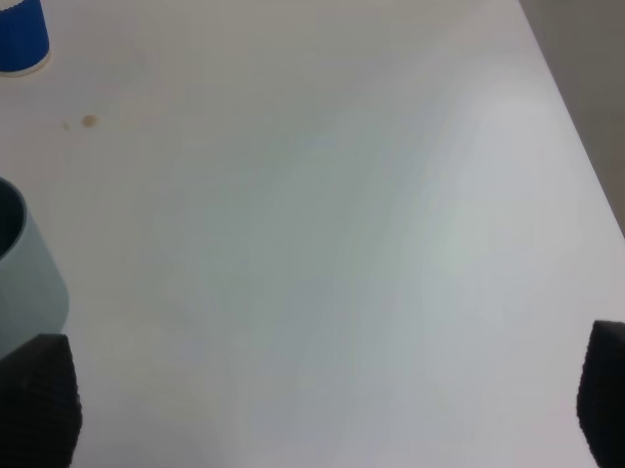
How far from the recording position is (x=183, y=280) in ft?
1.320

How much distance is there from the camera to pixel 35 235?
0.349 meters

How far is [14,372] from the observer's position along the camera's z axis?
0.329 ft

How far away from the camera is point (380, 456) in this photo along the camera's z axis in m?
0.342

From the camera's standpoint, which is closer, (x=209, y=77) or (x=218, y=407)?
(x=218, y=407)

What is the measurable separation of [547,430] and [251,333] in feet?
0.599

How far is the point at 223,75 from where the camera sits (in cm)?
53.4

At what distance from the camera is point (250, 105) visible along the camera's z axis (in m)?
0.513

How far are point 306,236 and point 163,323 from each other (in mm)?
114

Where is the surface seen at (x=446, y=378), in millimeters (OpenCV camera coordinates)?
(81, 87, 373)

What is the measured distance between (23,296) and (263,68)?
295 millimetres

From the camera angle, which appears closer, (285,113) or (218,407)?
(218,407)

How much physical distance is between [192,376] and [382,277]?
0.458ft

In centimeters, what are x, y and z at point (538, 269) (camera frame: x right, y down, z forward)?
(15.7, 2.4, 42.9)

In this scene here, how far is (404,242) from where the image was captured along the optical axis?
43.6cm

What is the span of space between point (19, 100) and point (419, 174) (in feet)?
1.054

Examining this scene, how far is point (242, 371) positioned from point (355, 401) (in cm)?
6.9

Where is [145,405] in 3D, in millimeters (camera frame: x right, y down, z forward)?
(-94, 97, 351)

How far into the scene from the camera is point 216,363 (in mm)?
369

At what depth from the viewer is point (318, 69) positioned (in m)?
0.548

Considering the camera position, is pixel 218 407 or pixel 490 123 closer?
pixel 218 407
